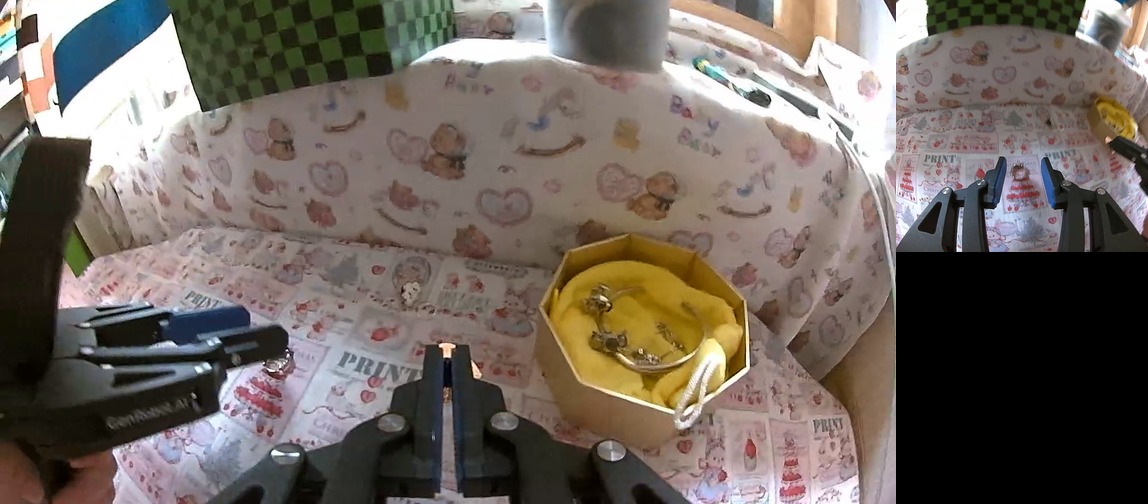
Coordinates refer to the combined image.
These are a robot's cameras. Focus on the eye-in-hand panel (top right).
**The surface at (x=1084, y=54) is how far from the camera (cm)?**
14.5 cm.

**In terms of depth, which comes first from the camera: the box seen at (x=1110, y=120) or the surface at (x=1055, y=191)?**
The surface at (x=1055, y=191).

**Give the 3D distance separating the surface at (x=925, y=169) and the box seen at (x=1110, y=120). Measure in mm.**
343 mm.

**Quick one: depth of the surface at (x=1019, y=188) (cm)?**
12.9 cm.

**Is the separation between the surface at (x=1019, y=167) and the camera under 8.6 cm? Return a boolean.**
False

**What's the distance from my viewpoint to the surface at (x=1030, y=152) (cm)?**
16.2 cm.

